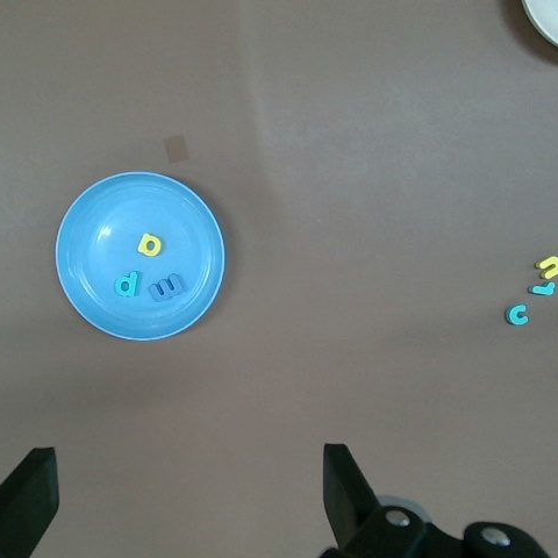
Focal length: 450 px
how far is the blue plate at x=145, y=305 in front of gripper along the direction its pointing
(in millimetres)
390 millimetres
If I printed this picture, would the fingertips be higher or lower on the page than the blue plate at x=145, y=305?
lower
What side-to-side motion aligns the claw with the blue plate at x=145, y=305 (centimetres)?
8.2 centimetres left
